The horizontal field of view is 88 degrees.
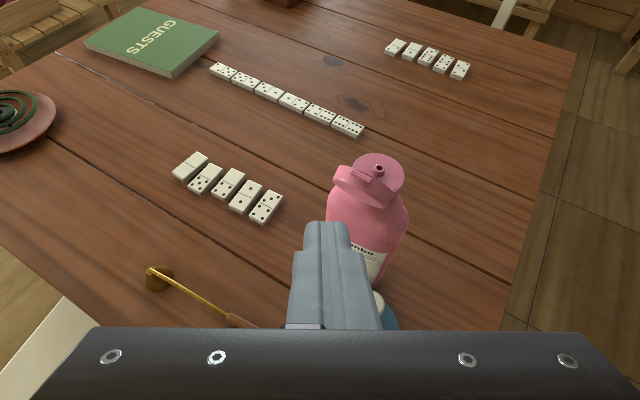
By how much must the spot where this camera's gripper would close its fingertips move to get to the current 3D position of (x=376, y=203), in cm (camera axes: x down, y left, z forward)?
(-1.7, -3.4, 5.1)

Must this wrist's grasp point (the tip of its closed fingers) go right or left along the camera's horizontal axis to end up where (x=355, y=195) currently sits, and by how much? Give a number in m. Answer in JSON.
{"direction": "right", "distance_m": 0.022}

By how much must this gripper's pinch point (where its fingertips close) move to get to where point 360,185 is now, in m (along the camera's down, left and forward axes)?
(-0.028, -0.022, 0.038)

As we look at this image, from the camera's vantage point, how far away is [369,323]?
94 mm

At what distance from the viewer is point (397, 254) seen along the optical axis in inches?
16.78

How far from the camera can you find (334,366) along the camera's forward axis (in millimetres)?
65

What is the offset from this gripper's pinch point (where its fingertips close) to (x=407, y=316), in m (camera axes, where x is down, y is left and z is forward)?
(0.116, -0.099, 0.221)

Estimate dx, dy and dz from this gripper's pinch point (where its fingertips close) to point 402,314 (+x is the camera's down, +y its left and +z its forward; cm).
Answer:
(11.4, -9.3, 22.2)

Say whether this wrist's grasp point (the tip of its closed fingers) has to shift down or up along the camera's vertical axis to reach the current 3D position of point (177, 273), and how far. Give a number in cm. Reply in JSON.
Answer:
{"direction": "down", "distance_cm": 7.1}

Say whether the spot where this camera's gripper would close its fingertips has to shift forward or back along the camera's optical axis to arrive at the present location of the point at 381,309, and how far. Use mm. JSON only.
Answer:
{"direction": "forward", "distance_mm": 102}

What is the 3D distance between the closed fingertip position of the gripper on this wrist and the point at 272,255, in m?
0.270

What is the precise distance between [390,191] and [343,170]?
0.032m

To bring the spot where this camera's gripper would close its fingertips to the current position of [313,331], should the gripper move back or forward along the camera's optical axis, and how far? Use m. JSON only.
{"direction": "back", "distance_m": 0.090}

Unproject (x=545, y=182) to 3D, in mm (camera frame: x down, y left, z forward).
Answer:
(-77, -986, 1442)

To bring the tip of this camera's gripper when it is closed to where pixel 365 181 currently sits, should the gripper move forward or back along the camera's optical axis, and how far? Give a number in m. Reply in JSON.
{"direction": "forward", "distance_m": 0.036}

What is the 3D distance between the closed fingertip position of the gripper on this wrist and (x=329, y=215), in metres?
0.144

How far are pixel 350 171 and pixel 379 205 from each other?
0.033 m

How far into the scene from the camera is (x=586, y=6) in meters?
2.107

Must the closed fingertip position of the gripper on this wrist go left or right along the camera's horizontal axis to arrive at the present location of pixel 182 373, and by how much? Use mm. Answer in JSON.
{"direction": "left", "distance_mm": 29}

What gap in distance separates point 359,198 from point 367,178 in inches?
1.40
